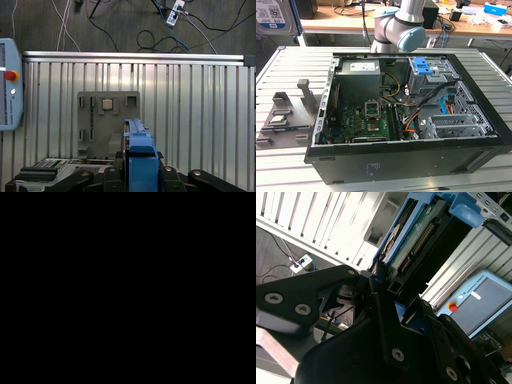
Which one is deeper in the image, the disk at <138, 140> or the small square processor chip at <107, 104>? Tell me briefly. The small square processor chip is further away.
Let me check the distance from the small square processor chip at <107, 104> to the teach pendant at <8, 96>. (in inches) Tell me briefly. The distance is about 12.5 in.
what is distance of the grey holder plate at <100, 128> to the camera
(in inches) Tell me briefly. It's 20.7 in away.
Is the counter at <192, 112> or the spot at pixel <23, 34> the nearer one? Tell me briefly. The counter at <192, 112>.
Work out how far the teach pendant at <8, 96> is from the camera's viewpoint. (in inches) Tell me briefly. About 19.7 in.
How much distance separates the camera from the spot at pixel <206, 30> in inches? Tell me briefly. Estimated at 55.2 in.
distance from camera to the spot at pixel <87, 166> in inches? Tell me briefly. Maybe 18.5 in.
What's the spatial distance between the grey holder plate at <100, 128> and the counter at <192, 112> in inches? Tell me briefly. Best guess: 12.3 in.
